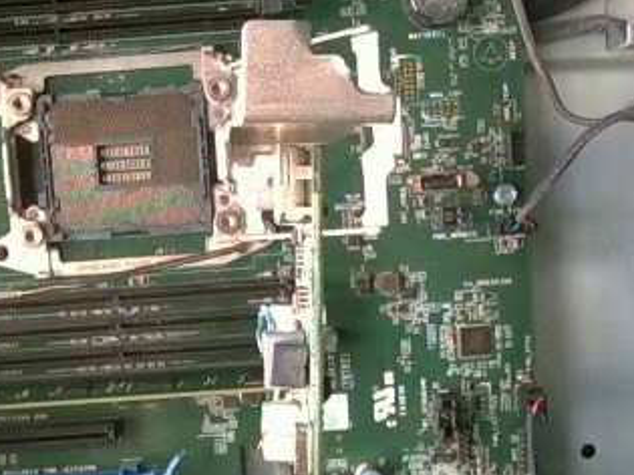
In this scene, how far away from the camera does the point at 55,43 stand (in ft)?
0.909

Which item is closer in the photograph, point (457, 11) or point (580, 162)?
point (457, 11)

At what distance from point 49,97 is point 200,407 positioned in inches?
4.83

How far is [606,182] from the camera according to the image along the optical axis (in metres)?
0.316

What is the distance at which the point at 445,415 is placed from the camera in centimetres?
28.5

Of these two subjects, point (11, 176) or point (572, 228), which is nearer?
point (11, 176)

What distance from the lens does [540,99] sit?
11.91 inches

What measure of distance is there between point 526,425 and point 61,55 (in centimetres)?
21.5

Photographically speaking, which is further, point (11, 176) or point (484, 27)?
point (484, 27)

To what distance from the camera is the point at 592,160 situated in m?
0.315

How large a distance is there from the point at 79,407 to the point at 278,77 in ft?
0.619

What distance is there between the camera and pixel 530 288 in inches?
11.68

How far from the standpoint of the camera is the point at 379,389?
291 mm

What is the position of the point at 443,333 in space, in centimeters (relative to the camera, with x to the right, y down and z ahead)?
(4.5, 3.5, 29.3)

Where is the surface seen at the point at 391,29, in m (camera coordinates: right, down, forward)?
(0.025, -0.073, 0.291)

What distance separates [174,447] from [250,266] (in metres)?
0.072

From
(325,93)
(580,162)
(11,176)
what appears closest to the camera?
(325,93)

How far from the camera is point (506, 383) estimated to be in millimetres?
296

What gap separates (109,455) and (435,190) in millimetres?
150

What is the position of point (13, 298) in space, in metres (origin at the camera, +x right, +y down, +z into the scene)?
(-0.109, 0.022, 0.273)

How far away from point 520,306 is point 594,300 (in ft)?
0.126

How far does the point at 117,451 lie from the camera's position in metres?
0.280

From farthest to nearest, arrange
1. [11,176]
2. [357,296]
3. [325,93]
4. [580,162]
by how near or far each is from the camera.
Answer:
[580,162]
[357,296]
[11,176]
[325,93]
